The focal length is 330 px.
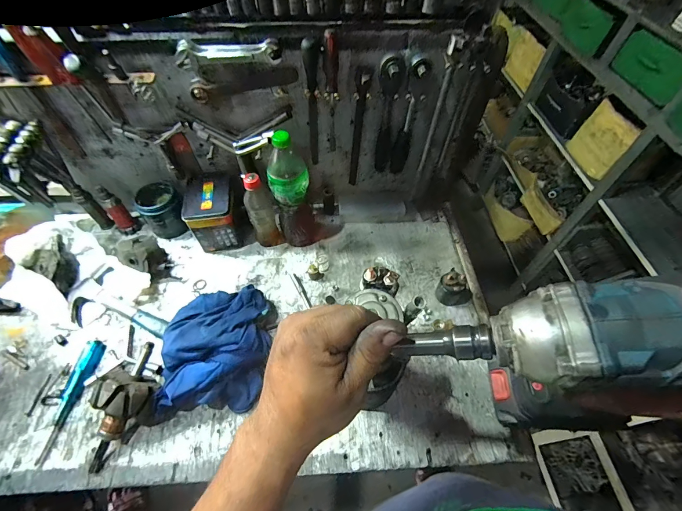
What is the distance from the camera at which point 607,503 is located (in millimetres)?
997

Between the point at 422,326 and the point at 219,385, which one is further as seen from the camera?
the point at 422,326

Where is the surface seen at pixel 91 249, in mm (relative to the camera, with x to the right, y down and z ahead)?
(-547, -13, 715)

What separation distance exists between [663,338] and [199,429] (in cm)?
61.4

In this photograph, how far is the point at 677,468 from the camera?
79.3 centimetres

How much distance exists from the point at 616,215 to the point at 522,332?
50.16 inches

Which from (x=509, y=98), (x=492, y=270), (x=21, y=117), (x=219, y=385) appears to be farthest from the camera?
(x=492, y=270)

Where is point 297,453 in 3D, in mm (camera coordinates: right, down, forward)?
(-31, 141, 232)

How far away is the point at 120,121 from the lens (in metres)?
0.60

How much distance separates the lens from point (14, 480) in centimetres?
50.9

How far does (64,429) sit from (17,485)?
8.5cm

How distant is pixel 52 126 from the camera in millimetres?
618

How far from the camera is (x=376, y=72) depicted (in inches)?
21.84

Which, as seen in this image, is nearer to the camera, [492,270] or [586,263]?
[586,263]

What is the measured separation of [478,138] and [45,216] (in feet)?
6.17

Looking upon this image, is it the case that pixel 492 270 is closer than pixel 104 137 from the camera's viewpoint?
No

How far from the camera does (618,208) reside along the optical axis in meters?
1.13

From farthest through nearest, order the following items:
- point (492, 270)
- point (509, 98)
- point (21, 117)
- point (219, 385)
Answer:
1. point (492, 270)
2. point (509, 98)
3. point (21, 117)
4. point (219, 385)

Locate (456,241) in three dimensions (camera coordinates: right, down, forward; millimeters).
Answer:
(282, -35, 793)

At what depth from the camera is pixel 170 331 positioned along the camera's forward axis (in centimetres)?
57.8

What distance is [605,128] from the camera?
1138 millimetres

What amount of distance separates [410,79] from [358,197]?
0.961 ft

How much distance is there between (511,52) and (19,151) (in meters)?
1.94
